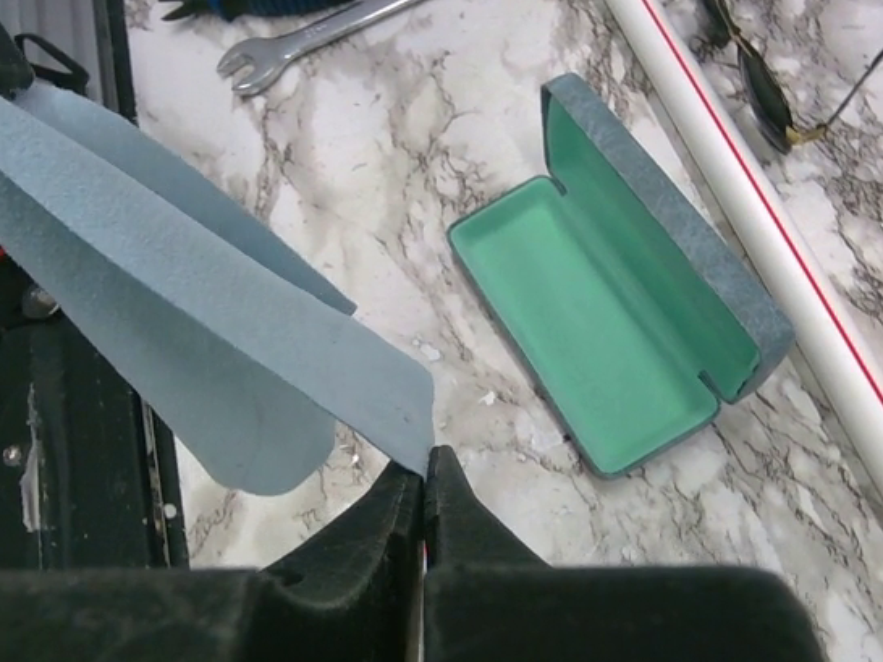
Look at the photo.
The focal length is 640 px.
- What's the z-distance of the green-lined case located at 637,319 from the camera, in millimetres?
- Estimated at 319 mm.
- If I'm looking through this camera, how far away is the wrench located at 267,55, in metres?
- 0.433 m.
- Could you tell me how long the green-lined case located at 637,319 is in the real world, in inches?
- Around 6.3 in, longest side.
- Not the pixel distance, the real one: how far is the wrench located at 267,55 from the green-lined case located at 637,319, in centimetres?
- Around 31.4 cm.
